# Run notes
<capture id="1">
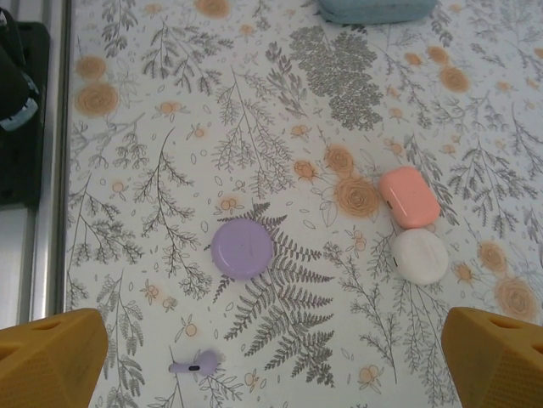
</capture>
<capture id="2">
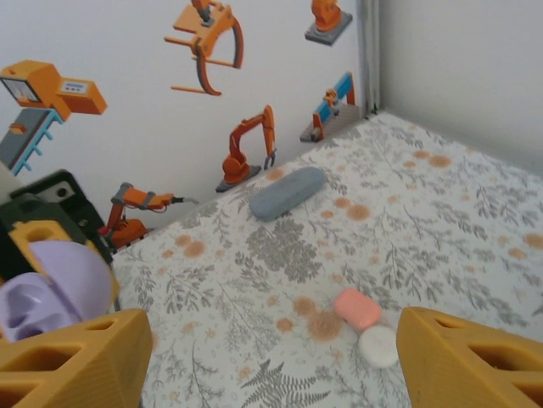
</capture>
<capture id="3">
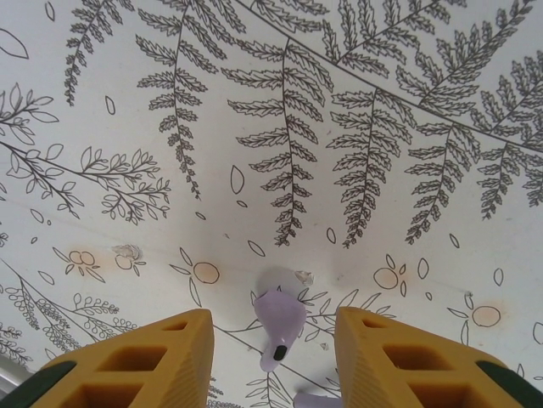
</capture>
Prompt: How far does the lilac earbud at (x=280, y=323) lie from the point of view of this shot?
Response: about 105 millimetres

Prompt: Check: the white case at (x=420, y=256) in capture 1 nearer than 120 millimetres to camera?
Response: no

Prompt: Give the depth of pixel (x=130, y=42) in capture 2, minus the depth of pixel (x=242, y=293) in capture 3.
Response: 454 millimetres

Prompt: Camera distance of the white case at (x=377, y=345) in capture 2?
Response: about 402 millimetres

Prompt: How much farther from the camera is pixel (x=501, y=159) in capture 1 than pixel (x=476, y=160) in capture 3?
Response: 283 millimetres

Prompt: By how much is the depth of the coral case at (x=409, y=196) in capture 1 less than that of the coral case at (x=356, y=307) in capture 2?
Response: 135 millimetres

